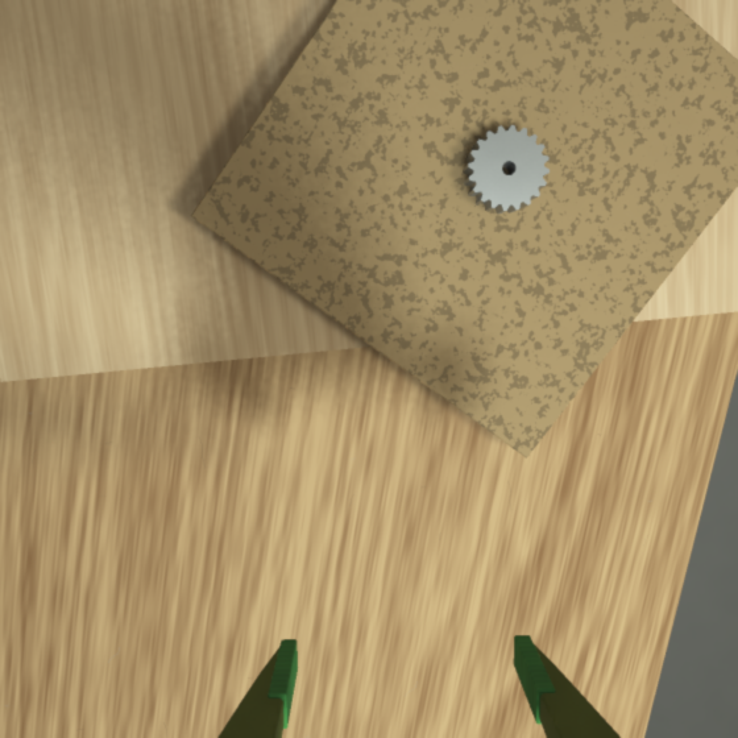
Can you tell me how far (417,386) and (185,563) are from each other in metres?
0.16

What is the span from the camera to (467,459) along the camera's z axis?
12.01 inches

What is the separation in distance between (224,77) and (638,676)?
40.4cm

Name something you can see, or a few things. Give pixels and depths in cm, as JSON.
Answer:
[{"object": "gear", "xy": [517, 164], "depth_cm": 25.0}, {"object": "box", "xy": [407, 216], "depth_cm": 26.3}]

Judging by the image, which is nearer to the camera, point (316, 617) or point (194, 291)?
point (194, 291)

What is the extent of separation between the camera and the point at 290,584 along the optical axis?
310mm

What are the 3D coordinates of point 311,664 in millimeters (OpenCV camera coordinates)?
(-33, 170, 318)

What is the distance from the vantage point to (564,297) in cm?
27.2

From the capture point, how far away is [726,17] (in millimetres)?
278

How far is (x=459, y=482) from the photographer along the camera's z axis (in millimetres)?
307

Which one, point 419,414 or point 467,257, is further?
point 419,414

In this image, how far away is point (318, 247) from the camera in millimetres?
263

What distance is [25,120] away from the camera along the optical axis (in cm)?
26.9

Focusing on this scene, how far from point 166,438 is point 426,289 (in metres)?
0.16

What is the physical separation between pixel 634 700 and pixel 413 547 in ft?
0.55

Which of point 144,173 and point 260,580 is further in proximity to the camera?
point 260,580

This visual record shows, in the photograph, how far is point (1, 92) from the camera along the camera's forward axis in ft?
0.88

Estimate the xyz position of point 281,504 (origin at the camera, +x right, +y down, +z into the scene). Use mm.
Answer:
(-48, 74, 303)
